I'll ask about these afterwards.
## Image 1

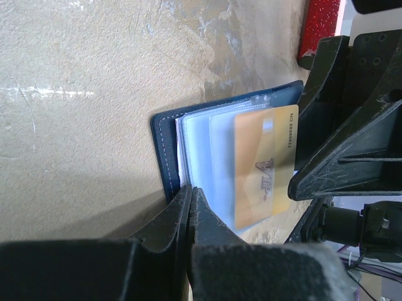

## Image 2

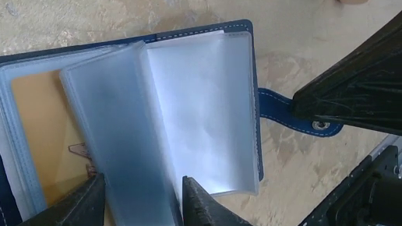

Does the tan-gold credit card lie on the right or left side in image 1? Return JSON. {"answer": "right"}
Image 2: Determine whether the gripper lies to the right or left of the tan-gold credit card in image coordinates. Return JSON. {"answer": "right"}
